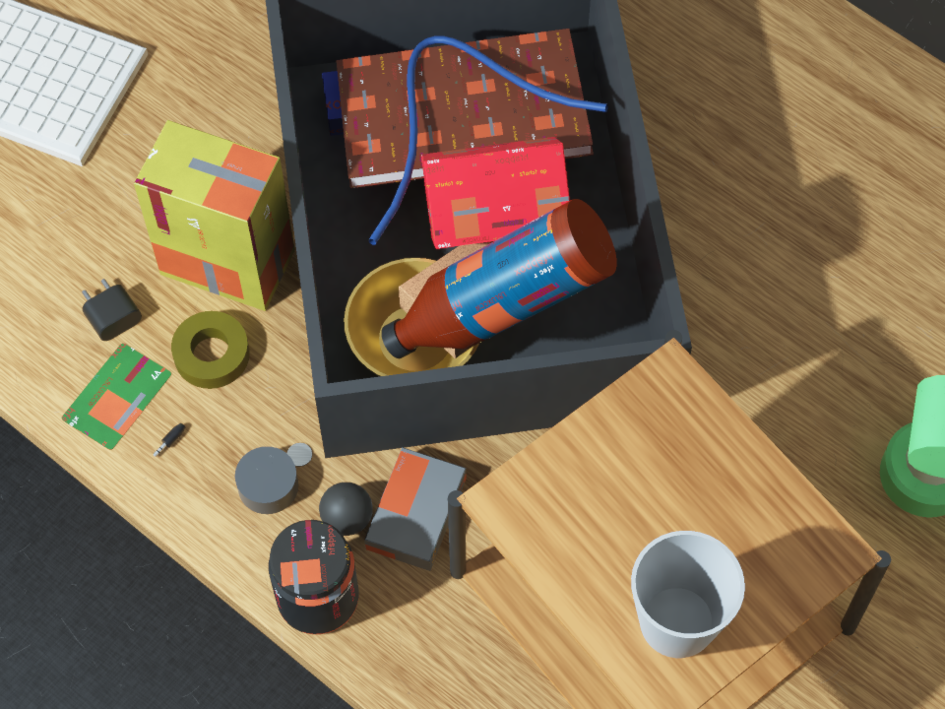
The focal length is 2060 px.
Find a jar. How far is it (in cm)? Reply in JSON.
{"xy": [313, 577], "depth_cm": 157.5}
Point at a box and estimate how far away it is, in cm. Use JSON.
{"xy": [414, 509], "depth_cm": 167.6}
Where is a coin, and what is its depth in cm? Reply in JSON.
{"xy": [300, 454], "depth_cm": 172.1}
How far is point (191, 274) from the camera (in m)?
1.772
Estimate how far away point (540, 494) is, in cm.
153.7
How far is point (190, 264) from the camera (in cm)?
175.4
